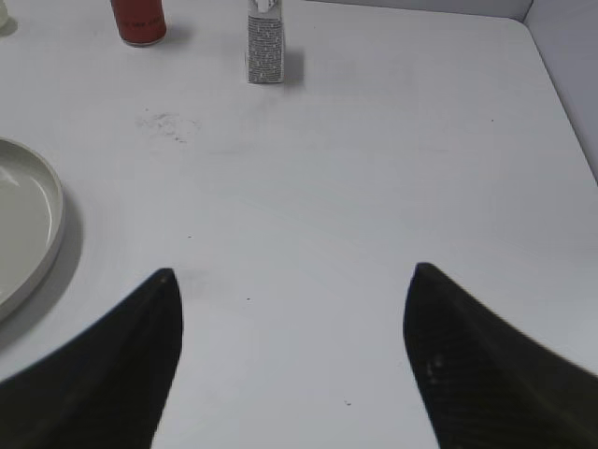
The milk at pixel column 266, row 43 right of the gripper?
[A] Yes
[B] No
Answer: B
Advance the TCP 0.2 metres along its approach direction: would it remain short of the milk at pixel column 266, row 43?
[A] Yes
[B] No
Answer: A
